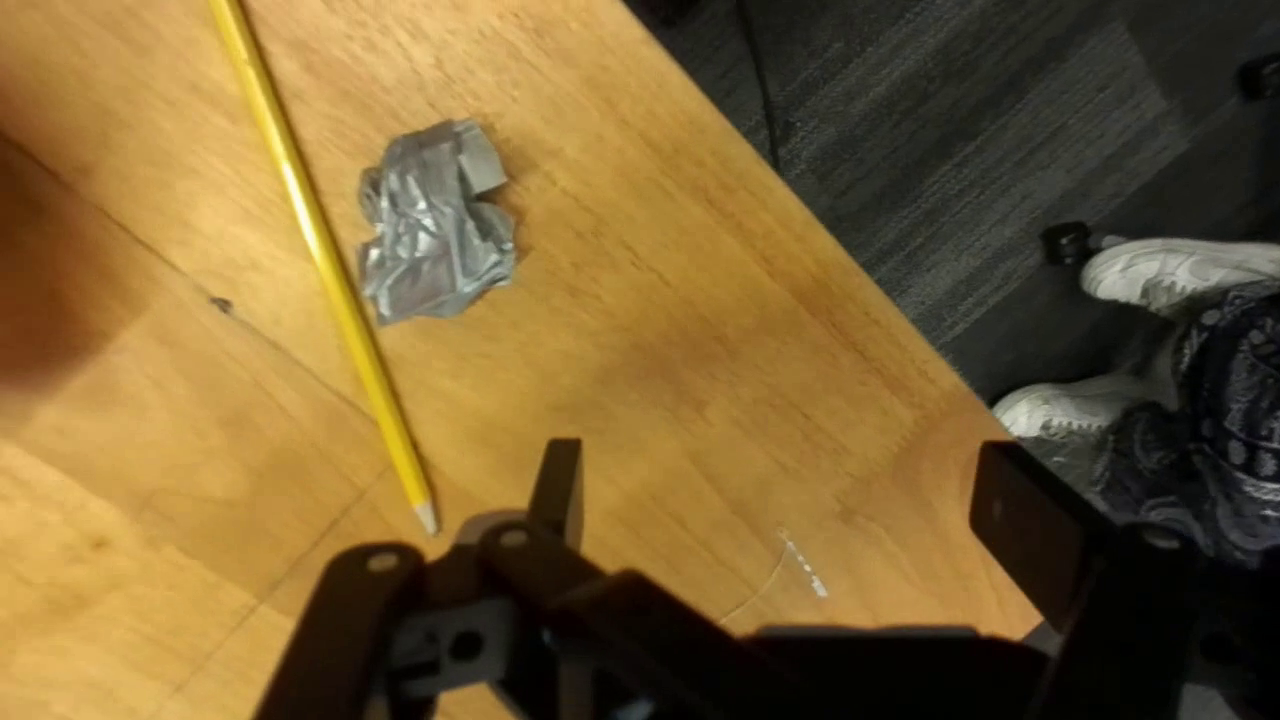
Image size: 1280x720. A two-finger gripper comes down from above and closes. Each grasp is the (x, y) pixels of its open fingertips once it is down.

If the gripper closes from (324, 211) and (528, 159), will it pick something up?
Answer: Yes

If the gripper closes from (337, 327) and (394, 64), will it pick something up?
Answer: No

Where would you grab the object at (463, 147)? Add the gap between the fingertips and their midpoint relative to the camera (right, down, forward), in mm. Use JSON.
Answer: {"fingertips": [[403, 347], [472, 93]], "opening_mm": 77, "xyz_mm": [-60, -40, 212]}

